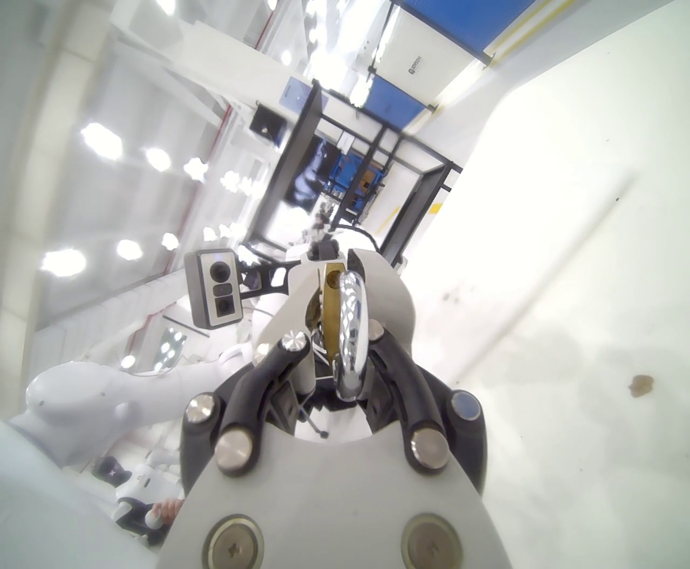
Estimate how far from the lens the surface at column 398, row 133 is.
It's 1.178m away.
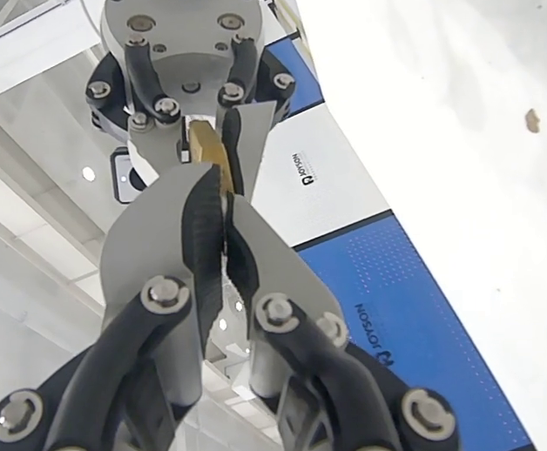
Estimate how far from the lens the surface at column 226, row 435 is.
It's 5.991m away.
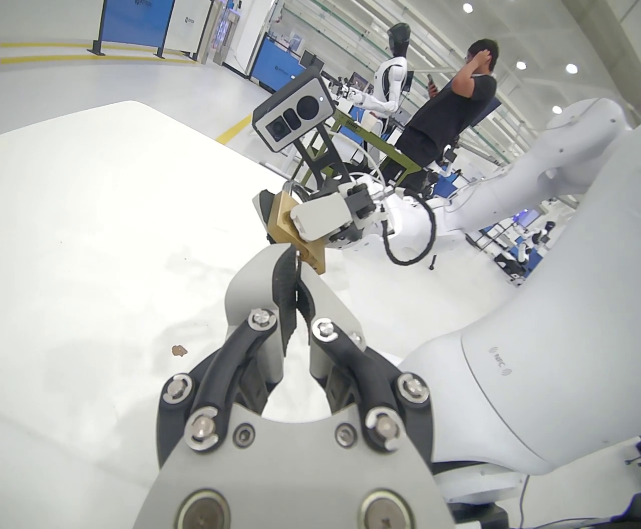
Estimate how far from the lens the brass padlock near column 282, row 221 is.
It's 0.124m away.
